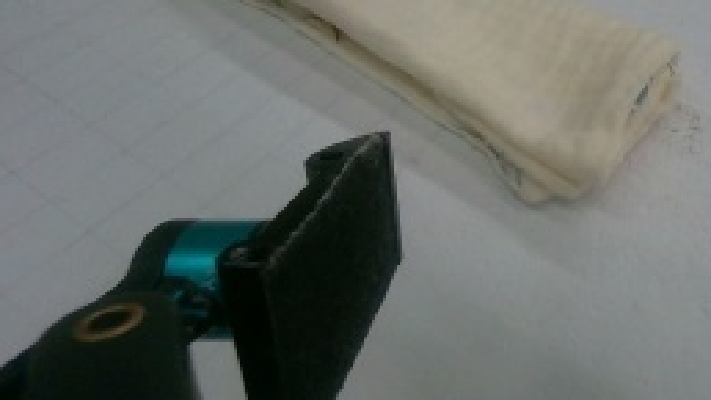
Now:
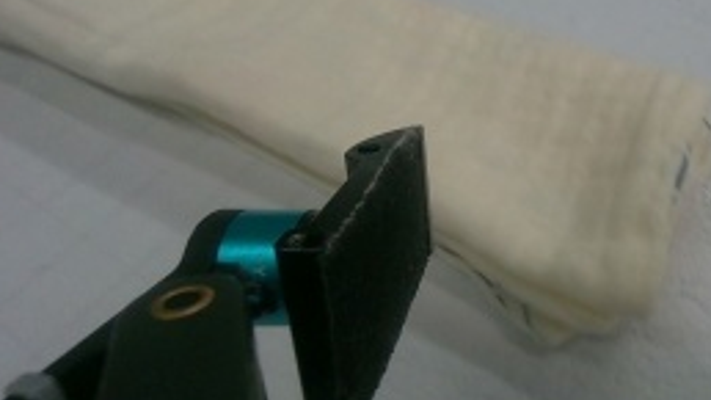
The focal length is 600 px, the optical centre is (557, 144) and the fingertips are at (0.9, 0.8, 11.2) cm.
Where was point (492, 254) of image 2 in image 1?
[498, 138]
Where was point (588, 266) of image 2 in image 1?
[565, 143]
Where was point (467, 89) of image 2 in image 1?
[500, 26]
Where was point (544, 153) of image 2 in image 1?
[549, 76]
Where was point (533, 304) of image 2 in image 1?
[524, 169]
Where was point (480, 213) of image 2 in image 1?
[498, 106]
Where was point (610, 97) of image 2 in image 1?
[602, 43]
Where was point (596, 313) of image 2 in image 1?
[568, 180]
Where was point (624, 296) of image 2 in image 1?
[587, 164]
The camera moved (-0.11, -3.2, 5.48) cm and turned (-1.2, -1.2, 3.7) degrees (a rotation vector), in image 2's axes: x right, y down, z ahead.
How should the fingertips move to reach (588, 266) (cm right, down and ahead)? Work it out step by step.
In image 1: (565, 143)
Lens distortion: small
Without the rotation = (565, 143) rotated by (1.2, 1.2, -3.7) degrees = (577, 130)
Shift in y = 130 − 266 = -136 px
Pixels from centre = 130 − 144 = -14 px
Depth = (focal length × move down − pixels from centre × move ahead) / shift = (600 × (-3.2) − (-14) × 5.48) / (-136) = (-1920 − (-76.72)) / (-136) = -1843.28 / (-136) = 13.6 cm
Right of the camera = (x − centre x) × depth / focal length = (588 − 557) × 13.6 / 600 = 0.7 cm
Down from the camera = (y − centre y) × depth / focal length = (266 − 144) × 13.6 / 600 = 2.8 cm
Offset = (right, down, depth) − fingertips = (0.7, 2.8, 13.6) − (0.9, 0.8, 11.2) = (-0.2, 2.0, 2.4) cm
Is that point where the fingertips would close? no
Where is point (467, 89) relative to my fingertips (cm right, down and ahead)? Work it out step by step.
In image 1: (500, 26)
Lens distortion: small
Without the rotation = (500, 26) rotated by (1.2, 1.2, -3.7) degrees = (505, 17)
Shift in y = 17 − 89 = -72 px
Pixels from centre = 17 − 144 = -127 px
Depth = (focal length × move down − pixels from centre × move ahead) / shift = (600 × (-3.2) − (-127) × 5.48) / (-72) = (-1920 − (-695.96)) / (-72) = -1224.04 / (-72) = 17.0 cm
Right of the camera = (x − centre x) × depth / focal length = (467 − 557) × 17.0 / 600 = -2.5 cm
Down from the camera = (y − centre y) × depth / focal length = (89 − 144) × 17.0 / 600 = -1.6 cm
Offset = (right, down, depth) − fingertips = (-2.5, -1.6, 17.0) − (0.9, 0.8, 11.2) = (-3.4, -2.4, 5.8) cm
Is that point where the fingertips would close? no
